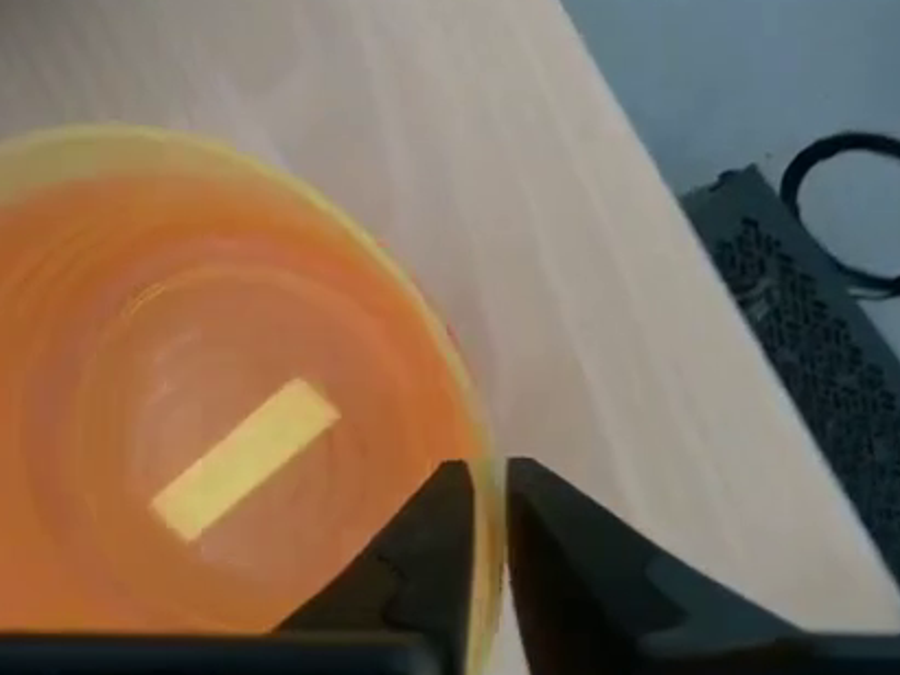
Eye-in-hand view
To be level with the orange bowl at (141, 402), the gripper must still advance 2 in.
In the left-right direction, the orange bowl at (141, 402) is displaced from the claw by 3 in to the left.
